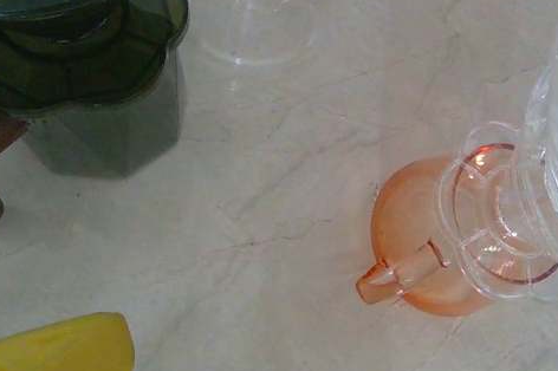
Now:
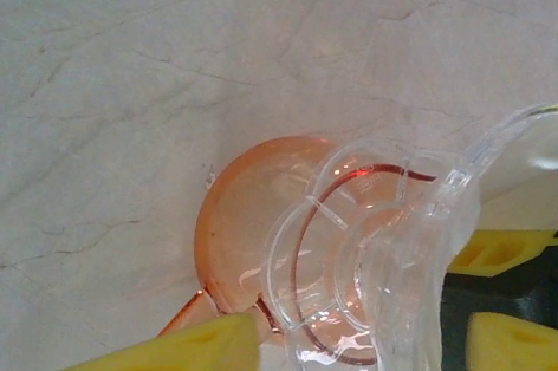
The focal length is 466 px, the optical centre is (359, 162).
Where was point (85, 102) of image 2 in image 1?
[297, 141]
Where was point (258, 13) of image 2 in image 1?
[399, 83]
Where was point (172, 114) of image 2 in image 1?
[349, 149]
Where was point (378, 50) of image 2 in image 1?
[487, 104]
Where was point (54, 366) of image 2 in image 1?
[281, 319]
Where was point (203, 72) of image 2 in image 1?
[367, 122]
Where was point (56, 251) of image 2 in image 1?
[281, 236]
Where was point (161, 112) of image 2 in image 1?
[342, 148]
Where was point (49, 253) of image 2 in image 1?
[277, 238]
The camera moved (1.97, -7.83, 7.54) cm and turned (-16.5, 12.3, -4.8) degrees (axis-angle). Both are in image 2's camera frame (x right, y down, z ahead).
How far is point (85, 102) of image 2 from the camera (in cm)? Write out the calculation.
Same point in image 1: (297, 141)
Lens distortion: small
Without the rotation = (297, 141) rotated by (16.5, -12.3, 4.8) degrees = (191, -15)
Disparity in y = -15 - 102 = -117 px
Pixels from centre = -15 - 162 = -177 px
Depth = (focal length * move down - pixels from centre * move ahead) / disparity = (466 * (-7.83) - (-177) * 7.54) / (-117) = (-3648.78 - (-1334.58)) / (-117) = -2314.2 / (-117) = 19.8 cm
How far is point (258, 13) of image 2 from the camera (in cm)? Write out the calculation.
Same point in image 1: (399, 83)
Lens distortion: small
Without the rotation = (399, 83) rotated by (16.5, -12.3, 4.8) degrees = (310, -68)
Disparity in y = -68 - 13 = -81 px
Pixels from centre = -68 - 162 = -230 px
Depth = (focal length * move down - pixels from centre * move ahead) / disparity = (466 * (-7.83) - (-230) * 7.54) / (-81) = (-3648.78 - (-1734.2)) / (-81) = -1914.58 / (-81) = 23.6 cm
